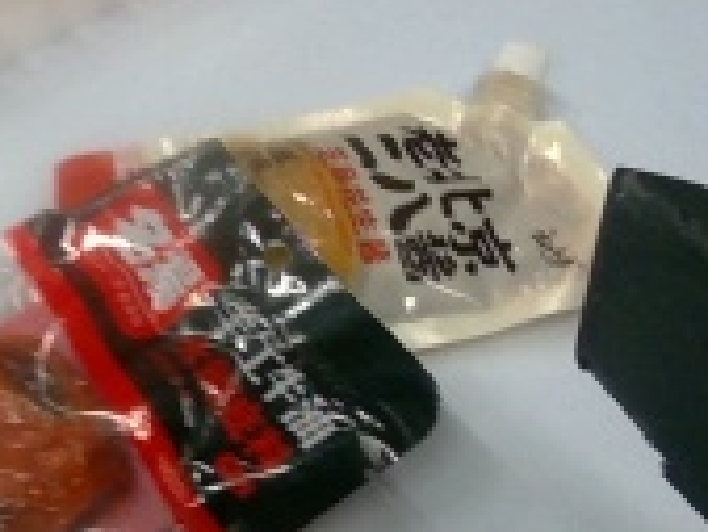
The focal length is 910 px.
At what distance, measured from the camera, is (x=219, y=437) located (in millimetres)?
216

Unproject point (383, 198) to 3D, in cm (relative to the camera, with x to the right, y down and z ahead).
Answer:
(0.7, -2.0, 27.3)

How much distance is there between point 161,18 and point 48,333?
16.7cm

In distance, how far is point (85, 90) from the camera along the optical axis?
0.320 metres

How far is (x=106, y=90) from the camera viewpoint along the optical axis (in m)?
0.321

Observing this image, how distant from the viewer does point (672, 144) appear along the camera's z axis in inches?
12.59

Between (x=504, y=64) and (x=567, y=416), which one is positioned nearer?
(x=567, y=416)

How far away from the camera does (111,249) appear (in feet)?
0.807

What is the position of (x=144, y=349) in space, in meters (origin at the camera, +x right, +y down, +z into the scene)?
(-0.053, 0.022, 0.229)

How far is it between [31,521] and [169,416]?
39 mm

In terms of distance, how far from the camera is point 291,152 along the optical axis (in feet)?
0.932

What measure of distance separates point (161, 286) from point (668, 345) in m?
0.169

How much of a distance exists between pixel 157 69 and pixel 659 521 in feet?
0.695

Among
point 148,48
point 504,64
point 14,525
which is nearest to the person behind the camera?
point 14,525

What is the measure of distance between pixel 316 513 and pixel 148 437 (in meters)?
0.041

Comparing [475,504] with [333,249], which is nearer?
[475,504]

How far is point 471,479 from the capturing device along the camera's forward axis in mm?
240

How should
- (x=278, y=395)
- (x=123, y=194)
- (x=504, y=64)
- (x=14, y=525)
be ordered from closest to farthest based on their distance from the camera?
(x=14, y=525) → (x=278, y=395) → (x=123, y=194) → (x=504, y=64)

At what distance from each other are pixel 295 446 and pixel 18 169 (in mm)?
146

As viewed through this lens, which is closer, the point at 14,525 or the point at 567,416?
the point at 14,525

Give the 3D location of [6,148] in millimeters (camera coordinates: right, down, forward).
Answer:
(-120, -40, 298)

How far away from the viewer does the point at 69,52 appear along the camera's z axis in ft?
1.092

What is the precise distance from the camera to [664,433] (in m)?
0.093
